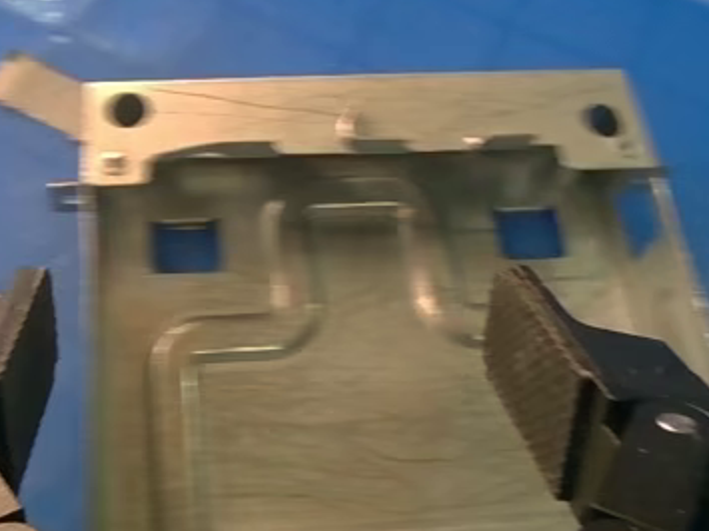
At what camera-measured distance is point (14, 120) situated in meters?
0.257

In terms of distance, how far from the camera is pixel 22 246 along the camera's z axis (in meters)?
0.239

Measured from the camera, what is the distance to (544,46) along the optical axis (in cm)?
31.4

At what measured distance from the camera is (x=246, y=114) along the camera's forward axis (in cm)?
23.0

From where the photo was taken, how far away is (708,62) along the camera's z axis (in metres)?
0.322

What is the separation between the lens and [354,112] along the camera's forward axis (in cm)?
23.5

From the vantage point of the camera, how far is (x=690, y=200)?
0.294 meters

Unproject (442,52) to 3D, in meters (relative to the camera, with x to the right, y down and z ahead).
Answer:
(0.029, -0.073, 0.304)

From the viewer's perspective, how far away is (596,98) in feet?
0.832

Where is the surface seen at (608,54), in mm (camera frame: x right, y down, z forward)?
(87, -73, 318)

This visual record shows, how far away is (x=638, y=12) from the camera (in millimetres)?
329
